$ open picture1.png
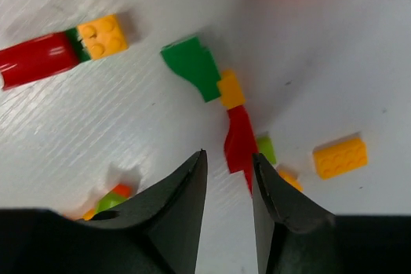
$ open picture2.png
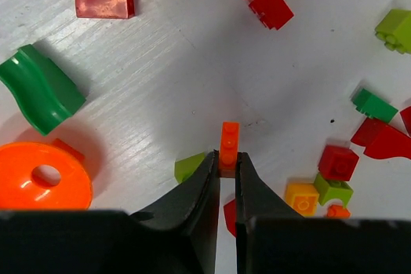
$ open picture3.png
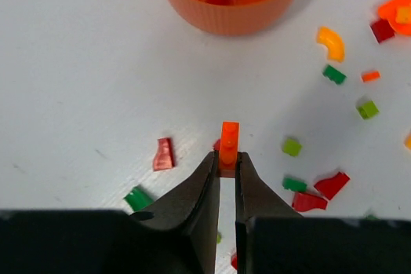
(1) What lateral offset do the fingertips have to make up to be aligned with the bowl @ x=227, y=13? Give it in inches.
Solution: Left by 0.3 inches.
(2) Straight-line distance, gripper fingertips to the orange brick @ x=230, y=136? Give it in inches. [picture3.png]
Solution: 0.5 inches.
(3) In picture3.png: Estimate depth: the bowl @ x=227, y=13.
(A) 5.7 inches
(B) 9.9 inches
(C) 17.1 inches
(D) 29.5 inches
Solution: B
